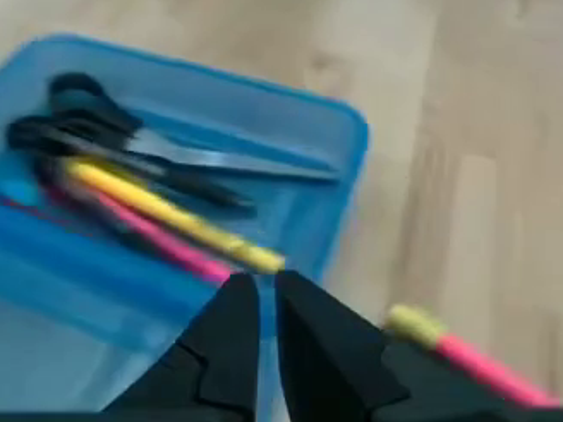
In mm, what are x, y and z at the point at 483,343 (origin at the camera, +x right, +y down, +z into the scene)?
(89, 60, 266)

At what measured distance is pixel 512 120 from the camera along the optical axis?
0.375 m

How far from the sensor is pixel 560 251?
1.007ft

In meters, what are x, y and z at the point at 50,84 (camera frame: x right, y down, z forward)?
(-0.145, -0.079, 0.331)

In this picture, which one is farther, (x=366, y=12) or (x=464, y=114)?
(x=366, y=12)

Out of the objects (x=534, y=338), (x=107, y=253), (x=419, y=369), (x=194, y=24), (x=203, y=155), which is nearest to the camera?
(x=419, y=369)

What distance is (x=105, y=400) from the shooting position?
8.90 inches

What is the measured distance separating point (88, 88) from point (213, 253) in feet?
0.472

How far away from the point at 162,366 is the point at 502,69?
1.324 ft

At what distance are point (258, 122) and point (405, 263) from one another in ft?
0.377

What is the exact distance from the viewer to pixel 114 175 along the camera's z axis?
0.965 feet

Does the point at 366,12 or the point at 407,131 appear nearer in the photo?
the point at 407,131

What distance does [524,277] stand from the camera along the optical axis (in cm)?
29.4

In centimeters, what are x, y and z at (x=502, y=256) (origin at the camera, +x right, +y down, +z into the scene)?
(11.1, 2.3, 30.1)

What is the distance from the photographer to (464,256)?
0.298 meters

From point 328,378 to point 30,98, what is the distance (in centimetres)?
31.3

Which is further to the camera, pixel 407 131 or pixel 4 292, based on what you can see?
pixel 407 131

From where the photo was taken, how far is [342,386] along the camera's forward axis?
70 mm

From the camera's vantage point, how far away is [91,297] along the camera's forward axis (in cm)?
24.3

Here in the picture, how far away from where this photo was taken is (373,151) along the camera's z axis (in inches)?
13.61

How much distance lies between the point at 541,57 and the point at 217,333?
0.423 m

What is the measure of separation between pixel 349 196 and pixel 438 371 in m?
0.224

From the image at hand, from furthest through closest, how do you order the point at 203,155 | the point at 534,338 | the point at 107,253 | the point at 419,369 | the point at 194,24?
the point at 194,24 > the point at 203,155 > the point at 534,338 > the point at 107,253 > the point at 419,369
